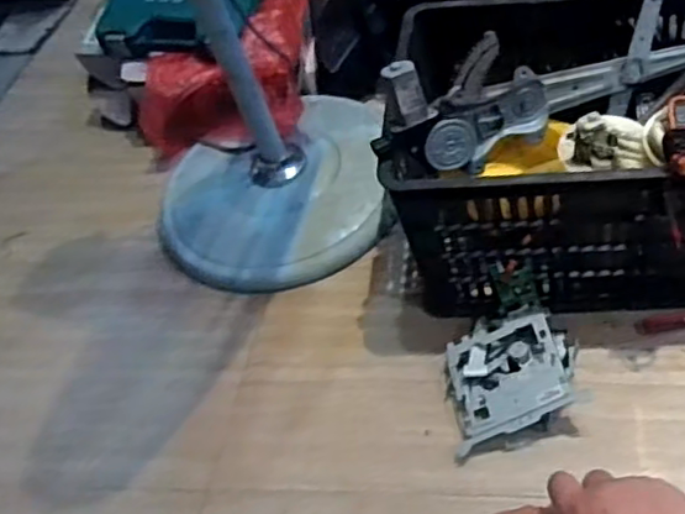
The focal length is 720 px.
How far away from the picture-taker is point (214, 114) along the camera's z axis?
1.299m

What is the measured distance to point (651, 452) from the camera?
2.674 ft

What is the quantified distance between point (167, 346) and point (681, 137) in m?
0.786

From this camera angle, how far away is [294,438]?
3.223 feet

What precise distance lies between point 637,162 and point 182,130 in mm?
813

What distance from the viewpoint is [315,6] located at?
55.44 inches

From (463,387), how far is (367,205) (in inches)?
13.58

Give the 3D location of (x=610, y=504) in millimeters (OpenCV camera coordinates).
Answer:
(182, 169, 475)

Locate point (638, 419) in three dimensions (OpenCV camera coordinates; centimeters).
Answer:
(36.5, 20.2, 84.7)

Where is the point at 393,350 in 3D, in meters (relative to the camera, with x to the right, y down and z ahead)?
(0.076, 0.127, 1.014)

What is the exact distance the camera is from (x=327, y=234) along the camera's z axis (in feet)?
3.652

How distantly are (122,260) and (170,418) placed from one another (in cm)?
30.7

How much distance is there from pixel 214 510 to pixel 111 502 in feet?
0.469

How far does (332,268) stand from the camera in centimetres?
110.3

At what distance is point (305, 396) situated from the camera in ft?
3.312

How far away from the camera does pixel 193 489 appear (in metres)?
0.973

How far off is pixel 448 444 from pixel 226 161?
0.629 meters

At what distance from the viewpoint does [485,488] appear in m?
0.850
